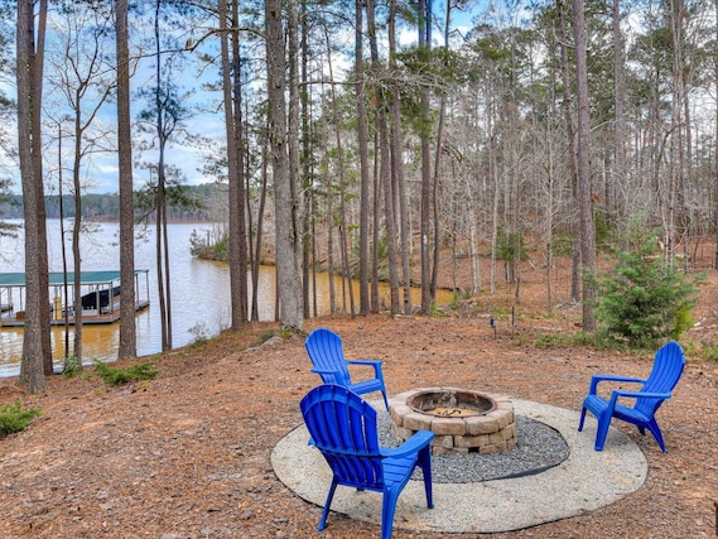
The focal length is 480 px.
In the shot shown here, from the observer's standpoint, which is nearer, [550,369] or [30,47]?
[550,369]

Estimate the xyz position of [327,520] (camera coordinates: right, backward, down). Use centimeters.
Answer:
(-17, -264, 138)

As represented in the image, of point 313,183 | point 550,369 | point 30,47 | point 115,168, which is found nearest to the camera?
point 550,369

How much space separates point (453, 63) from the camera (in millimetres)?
11210

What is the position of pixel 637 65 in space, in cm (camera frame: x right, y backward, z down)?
(963, -1624, -706)

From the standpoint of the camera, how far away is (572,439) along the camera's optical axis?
3.68m

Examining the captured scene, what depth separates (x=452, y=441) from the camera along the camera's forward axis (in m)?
3.42

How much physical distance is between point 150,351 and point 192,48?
10.5 meters

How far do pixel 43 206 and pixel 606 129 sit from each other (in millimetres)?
19265

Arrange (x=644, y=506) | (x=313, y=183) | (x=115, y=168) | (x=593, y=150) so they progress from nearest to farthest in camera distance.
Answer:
(x=644, y=506) → (x=115, y=168) → (x=313, y=183) → (x=593, y=150)

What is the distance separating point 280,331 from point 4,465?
16.2 feet

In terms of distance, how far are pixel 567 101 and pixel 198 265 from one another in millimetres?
33022

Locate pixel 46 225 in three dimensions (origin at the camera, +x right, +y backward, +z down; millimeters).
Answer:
(-6707, -10485, -948)

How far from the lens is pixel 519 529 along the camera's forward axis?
97.6 inches

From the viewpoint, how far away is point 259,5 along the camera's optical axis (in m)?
11.5

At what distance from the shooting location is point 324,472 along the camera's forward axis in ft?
10.5

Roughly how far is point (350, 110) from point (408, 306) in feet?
22.3

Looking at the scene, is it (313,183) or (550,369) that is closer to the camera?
(550,369)

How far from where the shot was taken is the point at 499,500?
9.14 ft

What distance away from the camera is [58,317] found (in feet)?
68.3

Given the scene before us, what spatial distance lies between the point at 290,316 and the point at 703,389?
594 cm

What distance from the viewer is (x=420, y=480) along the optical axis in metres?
3.14

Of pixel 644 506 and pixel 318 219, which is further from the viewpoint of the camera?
pixel 318 219
